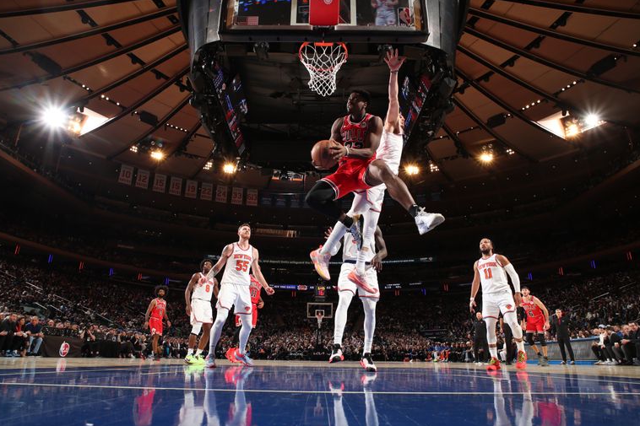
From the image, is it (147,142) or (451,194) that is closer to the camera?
(147,142)

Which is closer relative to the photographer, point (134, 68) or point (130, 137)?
point (134, 68)

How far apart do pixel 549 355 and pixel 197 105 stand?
54.7ft

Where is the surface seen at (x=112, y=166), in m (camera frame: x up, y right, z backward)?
(3.34, -14.87, -28.48)

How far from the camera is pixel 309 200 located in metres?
4.99

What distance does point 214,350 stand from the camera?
22.4ft

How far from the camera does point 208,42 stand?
8.99 m

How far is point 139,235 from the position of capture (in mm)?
35070

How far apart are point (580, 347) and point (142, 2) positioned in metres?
18.9

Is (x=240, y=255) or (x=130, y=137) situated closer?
(x=240, y=255)

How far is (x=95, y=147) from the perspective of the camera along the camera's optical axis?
83.2 ft

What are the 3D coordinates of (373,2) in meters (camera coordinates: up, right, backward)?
(4.21, 1.07, -7.95)

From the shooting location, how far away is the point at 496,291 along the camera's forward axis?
7.43m

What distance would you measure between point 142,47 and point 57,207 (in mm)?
21495

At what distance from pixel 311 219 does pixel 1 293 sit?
77.1ft

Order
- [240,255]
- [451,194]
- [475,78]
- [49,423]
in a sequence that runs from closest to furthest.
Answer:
1. [49,423]
2. [240,255]
3. [475,78]
4. [451,194]

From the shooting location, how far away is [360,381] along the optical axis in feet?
12.5

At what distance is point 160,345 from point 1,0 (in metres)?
14.7

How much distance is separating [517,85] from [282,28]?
1223cm

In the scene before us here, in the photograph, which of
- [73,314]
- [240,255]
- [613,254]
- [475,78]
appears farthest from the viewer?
[613,254]

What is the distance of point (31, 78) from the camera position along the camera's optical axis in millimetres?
16930

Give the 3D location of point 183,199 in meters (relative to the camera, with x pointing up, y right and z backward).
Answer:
(1.12, -11.18, -32.60)

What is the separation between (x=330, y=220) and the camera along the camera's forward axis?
121 ft
